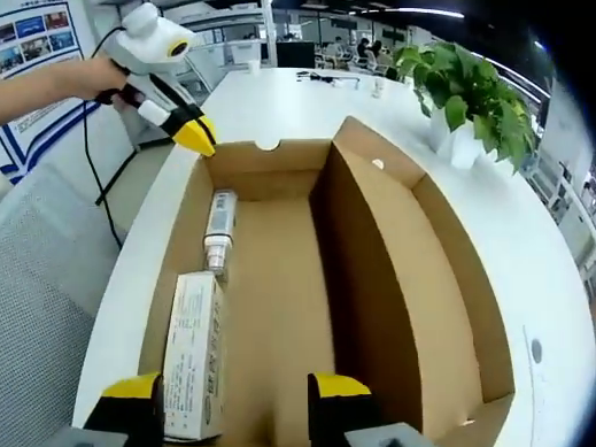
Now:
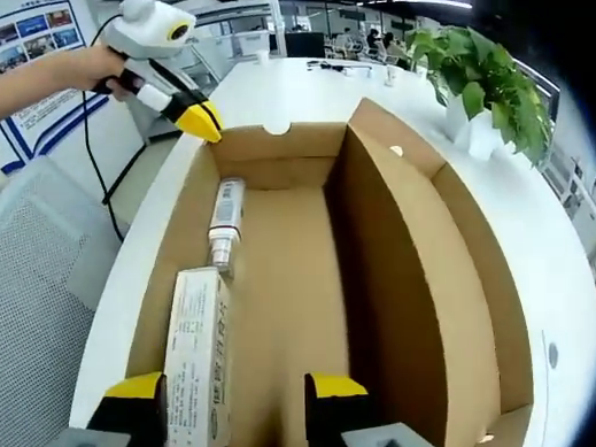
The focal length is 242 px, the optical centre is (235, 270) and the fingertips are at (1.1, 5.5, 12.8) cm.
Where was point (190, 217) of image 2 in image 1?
[188, 227]
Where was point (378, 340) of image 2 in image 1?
[360, 338]
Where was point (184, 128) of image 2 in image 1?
[180, 141]
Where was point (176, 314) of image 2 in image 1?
[176, 311]
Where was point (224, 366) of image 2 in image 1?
[217, 359]
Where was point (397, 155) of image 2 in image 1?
[378, 168]
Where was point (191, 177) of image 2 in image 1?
[189, 189]
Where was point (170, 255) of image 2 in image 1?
[173, 262]
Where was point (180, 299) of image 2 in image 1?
[180, 298]
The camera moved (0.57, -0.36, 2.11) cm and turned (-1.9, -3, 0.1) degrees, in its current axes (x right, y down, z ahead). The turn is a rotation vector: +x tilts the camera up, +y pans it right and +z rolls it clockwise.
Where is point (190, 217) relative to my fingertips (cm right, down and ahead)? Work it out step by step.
Match in image 1: (188, 227)
Lens distortion: small
Without the rotation = (188, 227) rotated by (1.9, 3, -0.1) degrees = (201, 219)
Shift in x = 201 - 190 = 11 px
Pixels from centre = 201 - 235 = -34 px
Depth = (focal length * move right - pixels from centre * move ahead) / shift = (242 * 0.57 - (-34) * 2.11) / 11 = (137.94 - (-71.74)) / 11 = 209.68 / 11 = 19.1 cm
Right of the camera: about -3.7 cm
Down from the camera: about -4.3 cm
Offset = (right, down, depth) - fingertips = (-3.7, -4.3, 19.1) - (1.1, 5.5, 12.8) = (-4.8, -9.8, 6.3) cm
Between the fingers? no
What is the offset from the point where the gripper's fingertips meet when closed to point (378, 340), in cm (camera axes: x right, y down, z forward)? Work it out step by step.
Match in image 1: (360, 338)
Lens distortion: too large to triangulate
Depth by eye: about 14.7 cm
Right of the camera: about 10.3 cm
Down from the camera: about 5.0 cm
Offset = (right, down, depth) - fingertips = (10.3, 5.0, 14.7) - (1.1, 5.5, 12.8) = (9.2, -0.5, 1.9) cm
Between the fingers? no
